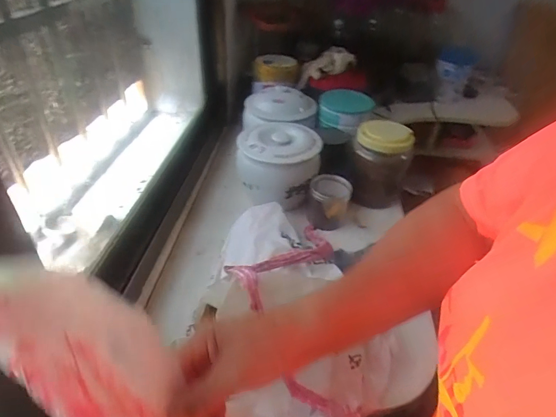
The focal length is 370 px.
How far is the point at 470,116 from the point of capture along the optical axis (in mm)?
1271

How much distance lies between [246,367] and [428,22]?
4.599ft

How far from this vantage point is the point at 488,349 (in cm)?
24.7

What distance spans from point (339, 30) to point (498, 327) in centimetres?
99.9

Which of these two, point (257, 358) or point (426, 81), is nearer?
point (257, 358)

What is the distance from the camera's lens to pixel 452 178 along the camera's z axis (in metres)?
1.360

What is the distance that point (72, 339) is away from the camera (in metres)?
0.205

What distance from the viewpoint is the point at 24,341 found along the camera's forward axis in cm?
18.9

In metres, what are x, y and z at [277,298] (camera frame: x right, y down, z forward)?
(0.000, 0.105, 0.434)

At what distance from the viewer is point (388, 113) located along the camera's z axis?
46.96 inches

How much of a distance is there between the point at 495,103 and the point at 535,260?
1.304m

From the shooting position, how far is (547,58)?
1325 mm

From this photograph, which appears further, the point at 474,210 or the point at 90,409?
the point at 474,210

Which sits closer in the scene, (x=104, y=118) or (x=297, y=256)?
(x=297, y=256)

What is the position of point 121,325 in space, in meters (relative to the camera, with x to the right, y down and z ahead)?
(-0.098, 0.074, 0.233)

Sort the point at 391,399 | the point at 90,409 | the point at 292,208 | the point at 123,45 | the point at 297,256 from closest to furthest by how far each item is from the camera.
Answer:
the point at 90,409 < the point at 391,399 < the point at 297,256 < the point at 292,208 < the point at 123,45

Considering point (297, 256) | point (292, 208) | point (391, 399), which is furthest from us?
point (292, 208)

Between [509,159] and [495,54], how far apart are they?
4.045ft

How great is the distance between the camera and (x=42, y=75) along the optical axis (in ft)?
2.141

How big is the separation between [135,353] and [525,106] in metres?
1.558

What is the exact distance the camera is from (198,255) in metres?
0.696

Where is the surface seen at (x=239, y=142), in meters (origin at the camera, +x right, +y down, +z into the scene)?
(-0.079, -0.134, 0.758)

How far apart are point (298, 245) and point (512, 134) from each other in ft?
3.712
